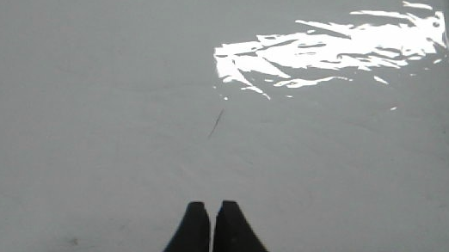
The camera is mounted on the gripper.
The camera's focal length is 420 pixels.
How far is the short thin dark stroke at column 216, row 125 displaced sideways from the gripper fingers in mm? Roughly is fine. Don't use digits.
Right four millimetres
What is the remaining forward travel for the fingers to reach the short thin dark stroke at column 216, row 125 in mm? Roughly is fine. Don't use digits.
One hundred one millimetres
